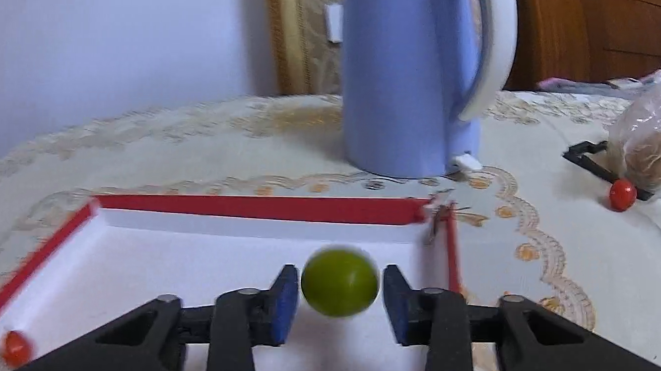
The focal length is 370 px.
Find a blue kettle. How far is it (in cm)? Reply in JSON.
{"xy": [418, 75], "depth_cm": 30.2}
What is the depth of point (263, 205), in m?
0.271
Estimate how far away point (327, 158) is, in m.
0.399
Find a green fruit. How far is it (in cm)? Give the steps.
Pixel: (338, 281)
Edge pixels: (339, 248), (339, 316)
Span in the image = 316 - 248 = 68 px
Real span ≈ 2.5 cm
Distance = focal length · real span / span in the image = 370 · 2.5 / 68 = 13.6 cm
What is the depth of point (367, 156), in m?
0.359
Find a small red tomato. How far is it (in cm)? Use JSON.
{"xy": [622, 191], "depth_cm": 25.5}
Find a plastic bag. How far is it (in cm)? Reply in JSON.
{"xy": [655, 144], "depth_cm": 23.0}
